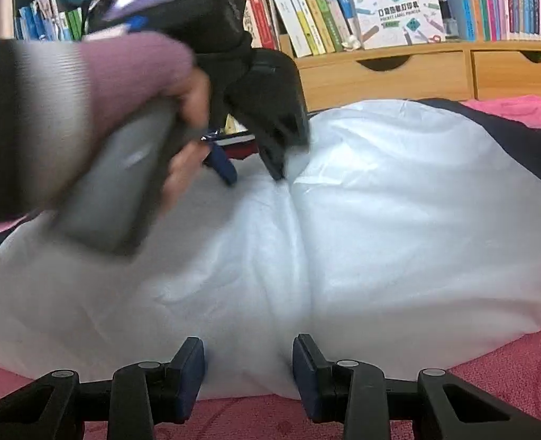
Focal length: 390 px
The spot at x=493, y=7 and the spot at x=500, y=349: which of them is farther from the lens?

From the camera's viewpoint, the farther of the spot at x=493, y=7 and the spot at x=500, y=349 is the spot at x=493, y=7.

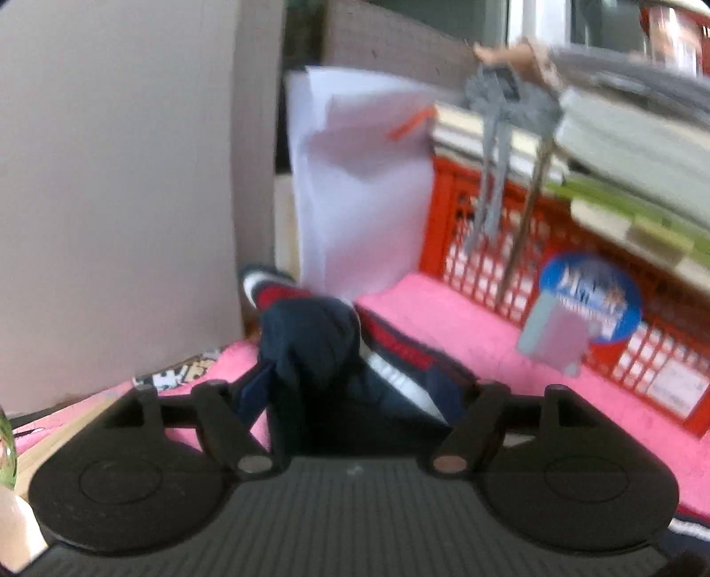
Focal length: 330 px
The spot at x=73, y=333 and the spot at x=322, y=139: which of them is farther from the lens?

From the camera's viewpoint, the farther of the spot at x=73, y=333 and the spot at x=322, y=139 is the spot at x=322, y=139.

